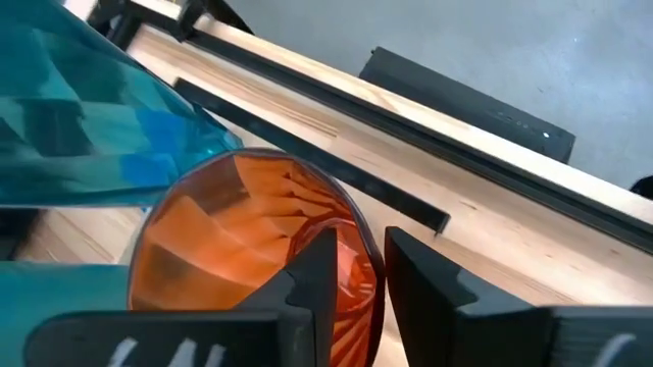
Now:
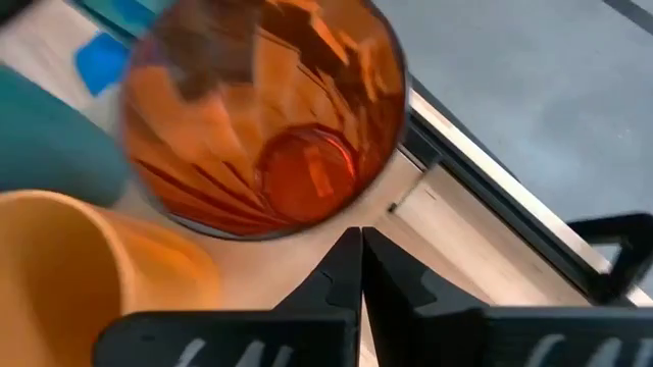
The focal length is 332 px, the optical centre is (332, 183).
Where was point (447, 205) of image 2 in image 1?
[492, 212]
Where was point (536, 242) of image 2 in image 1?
[604, 224]
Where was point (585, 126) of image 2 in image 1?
[638, 39]
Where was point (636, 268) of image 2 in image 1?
out of view
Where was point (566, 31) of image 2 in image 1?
out of view
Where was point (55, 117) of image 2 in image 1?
[101, 291]
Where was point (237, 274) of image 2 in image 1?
hidden
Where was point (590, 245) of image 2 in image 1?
out of view
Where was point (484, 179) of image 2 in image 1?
[522, 175]
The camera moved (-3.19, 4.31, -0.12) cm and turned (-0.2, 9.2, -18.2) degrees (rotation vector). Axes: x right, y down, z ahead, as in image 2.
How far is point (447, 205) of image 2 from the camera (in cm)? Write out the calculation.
Same point in image 1: (492, 212)
Lens distortion: small
With the camera's turn undone = (492, 212) rotated by (0.2, -9.2, 18.2) degrees = (416, 247)
Parallax in y = 247 − 205 = 42 px
Pixels from centre = 247 − 183 = 64 px
Depth = (focal length × move down − pixels from centre × move ahead) / parallax = (332 × 4.31 − 64 × (-0.12)) / 42 = (1430.92 − (-7.68)) / 42 = 1438.6 / 42 = 34.3 cm
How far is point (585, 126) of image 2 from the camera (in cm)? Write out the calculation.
Same point in image 1: (638, 39)
Lens distortion: small
With the camera's turn undone = (638, 39) rotated by (0.2, -9.2, 18.2) degrees = (577, 138)
Parallax in y = 138 − 126 = 12 px
Pixels from centre = 138 − 183 = -45 px
Depth = (focal length × move down − pixels from centre × move ahead) / parallax = (332 × 4.31 − (-45) × (-0.12)) / 12 = (1430.92 − 5.4) / 12 = 1425.52 / 12 = 118.8 cm
